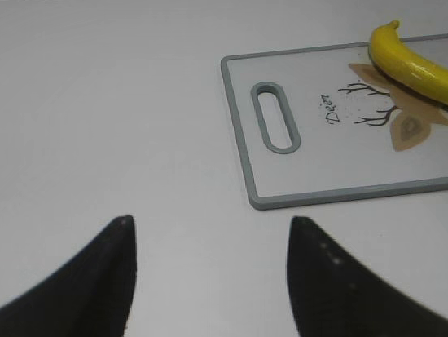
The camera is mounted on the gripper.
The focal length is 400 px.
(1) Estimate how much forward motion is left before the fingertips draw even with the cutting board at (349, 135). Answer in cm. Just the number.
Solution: 30.7
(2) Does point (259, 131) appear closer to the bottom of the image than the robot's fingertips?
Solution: no
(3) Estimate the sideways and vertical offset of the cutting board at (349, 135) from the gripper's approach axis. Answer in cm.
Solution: 15.2 right, then 7.4 down
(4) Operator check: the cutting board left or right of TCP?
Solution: right
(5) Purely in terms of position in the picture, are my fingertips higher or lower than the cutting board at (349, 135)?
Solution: lower
